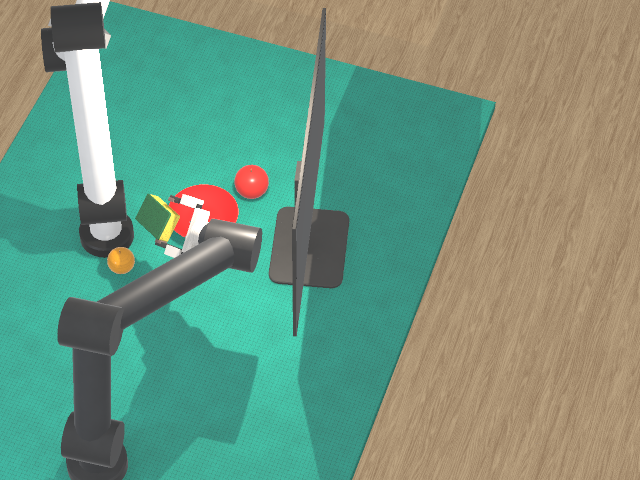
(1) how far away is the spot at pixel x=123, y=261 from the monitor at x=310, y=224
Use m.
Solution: About 0.43 m.
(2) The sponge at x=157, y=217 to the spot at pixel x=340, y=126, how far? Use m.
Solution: Roughly 0.62 m in a straight line.
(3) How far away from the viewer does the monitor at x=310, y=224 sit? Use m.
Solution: Around 4.04 m.
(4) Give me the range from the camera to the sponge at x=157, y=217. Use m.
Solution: That's 3.96 m.
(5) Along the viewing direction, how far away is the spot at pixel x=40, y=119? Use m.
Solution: About 4.38 m.
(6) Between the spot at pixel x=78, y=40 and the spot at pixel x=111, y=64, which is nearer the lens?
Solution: The spot at pixel x=78, y=40, it seems.
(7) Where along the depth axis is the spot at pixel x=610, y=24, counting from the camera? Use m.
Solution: It's 5.56 m away.
